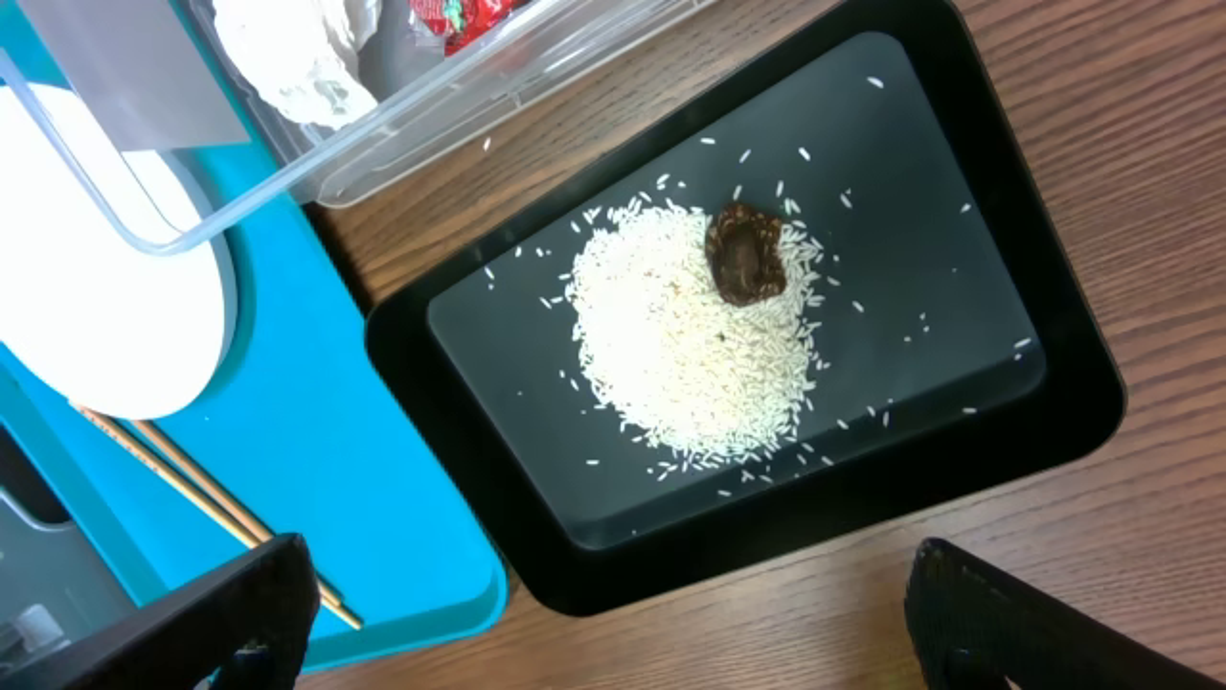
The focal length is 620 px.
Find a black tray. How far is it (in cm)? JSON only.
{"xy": [610, 535], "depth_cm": 34.2}
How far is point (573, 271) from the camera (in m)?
0.293
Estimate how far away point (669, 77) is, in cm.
25.8
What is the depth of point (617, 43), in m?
0.254
